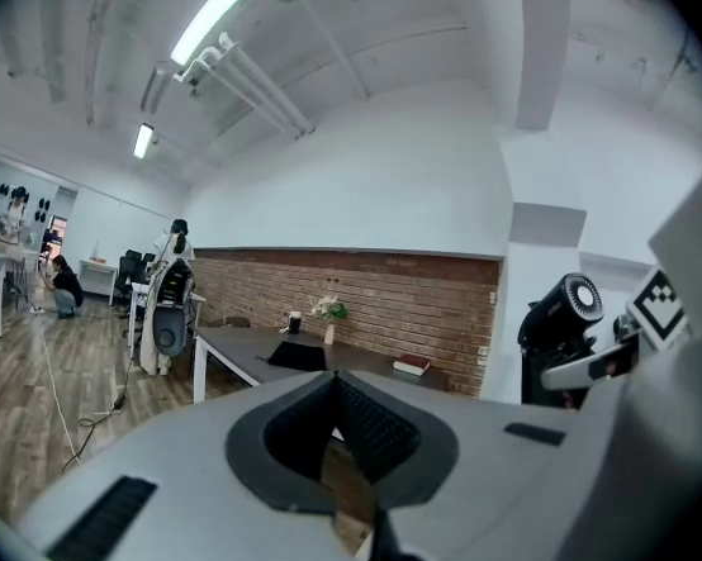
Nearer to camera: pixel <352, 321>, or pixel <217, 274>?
Pixel <352, 321> is nearer the lens.

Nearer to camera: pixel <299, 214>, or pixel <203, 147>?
Pixel <299, 214> is nearer the lens.

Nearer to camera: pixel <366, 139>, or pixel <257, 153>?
Pixel <366, 139> is nearer the lens.

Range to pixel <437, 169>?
110 centimeters or so.

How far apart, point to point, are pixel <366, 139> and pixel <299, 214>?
I get 87 centimeters.

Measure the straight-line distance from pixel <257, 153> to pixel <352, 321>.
About 259 centimeters apart.

